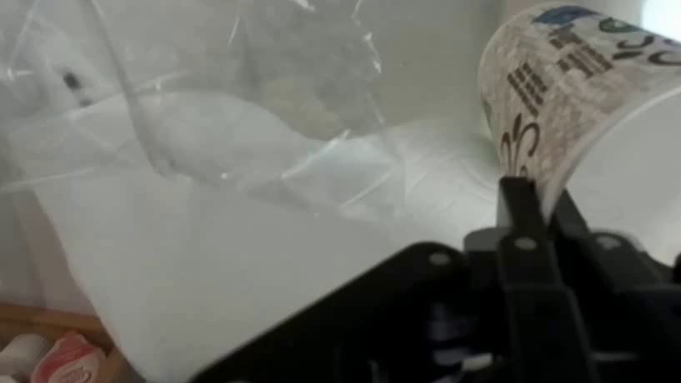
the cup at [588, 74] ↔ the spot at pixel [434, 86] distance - 117 mm.
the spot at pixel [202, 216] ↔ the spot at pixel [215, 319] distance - 69 mm.
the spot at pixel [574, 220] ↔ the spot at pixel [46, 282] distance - 319 mm.
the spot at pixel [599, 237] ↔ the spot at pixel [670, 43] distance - 66 mm.
